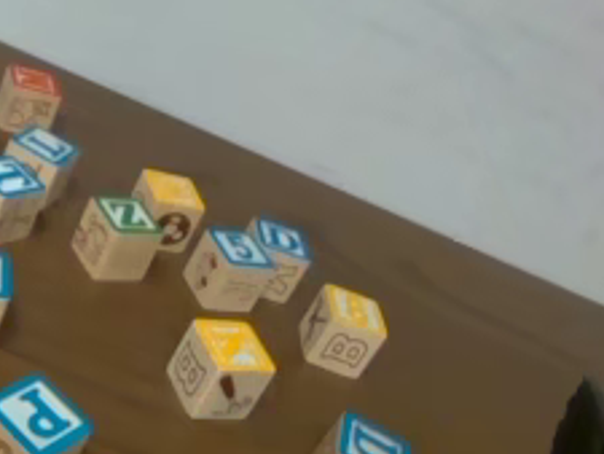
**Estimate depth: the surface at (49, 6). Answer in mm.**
Depth: 580 mm.

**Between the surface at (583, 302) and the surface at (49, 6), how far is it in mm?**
It comes to 440 mm.

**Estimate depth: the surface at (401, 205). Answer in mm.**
Close to 664 mm.

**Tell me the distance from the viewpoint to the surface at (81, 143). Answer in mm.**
Somewhere near 522 mm.

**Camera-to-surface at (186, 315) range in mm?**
I'd estimate 432 mm.

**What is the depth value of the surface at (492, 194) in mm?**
Estimated at 661 mm.

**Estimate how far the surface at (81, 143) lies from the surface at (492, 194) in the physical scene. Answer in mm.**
My estimate is 300 mm.

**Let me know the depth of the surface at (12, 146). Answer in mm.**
It's 420 mm away.

